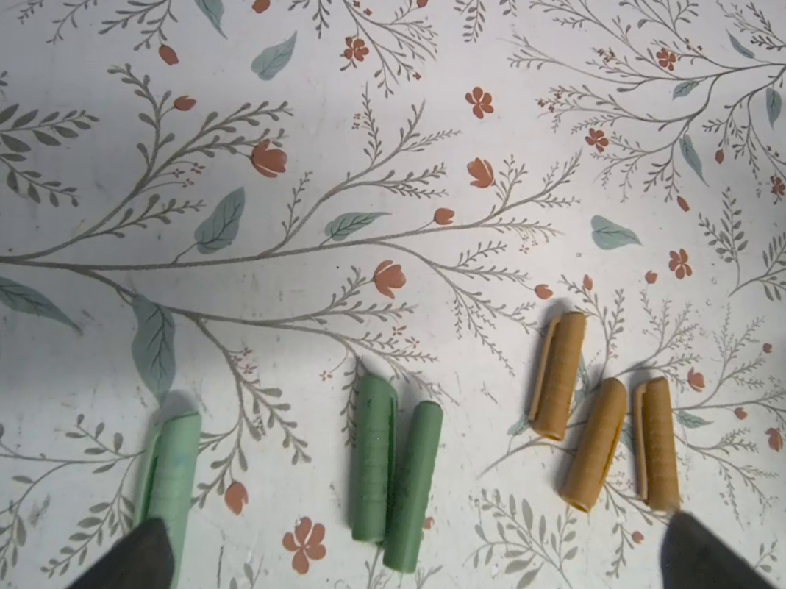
Which side would I find the pale green cap at (170, 476) on relative to my fingers, left or right?
(A) left (B) right
(A) left
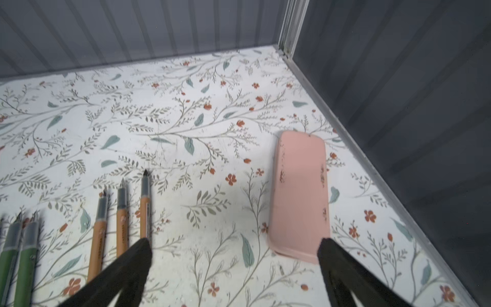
Which side would I find the gold pens at (121, 228) on relative to my fingers, left or right?
(A) left (B) right
(A) left
